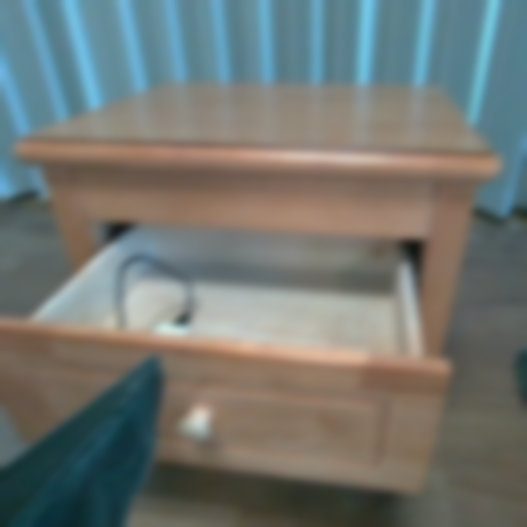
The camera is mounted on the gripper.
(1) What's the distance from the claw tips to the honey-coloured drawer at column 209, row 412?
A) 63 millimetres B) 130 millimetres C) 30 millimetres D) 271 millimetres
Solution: D)
